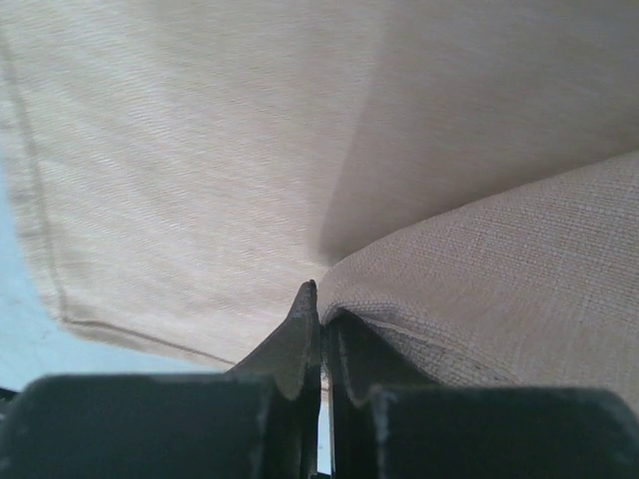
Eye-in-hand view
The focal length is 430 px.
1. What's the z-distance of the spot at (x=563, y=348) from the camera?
0.094 m
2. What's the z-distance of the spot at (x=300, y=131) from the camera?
0.121 m
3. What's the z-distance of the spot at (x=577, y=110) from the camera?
0.102 m
